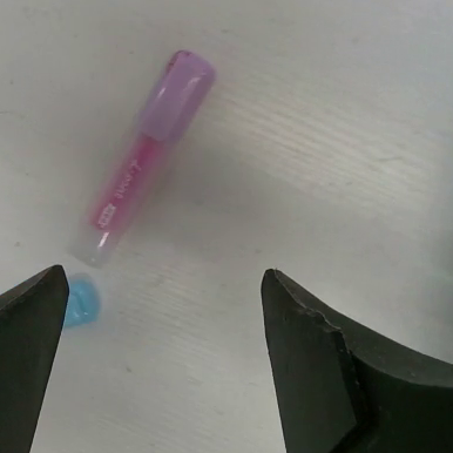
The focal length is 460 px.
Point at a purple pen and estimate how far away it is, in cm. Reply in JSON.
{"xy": [174, 102], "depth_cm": 23.0}
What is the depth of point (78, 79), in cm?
23.6
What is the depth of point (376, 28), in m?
0.220
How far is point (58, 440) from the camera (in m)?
0.271
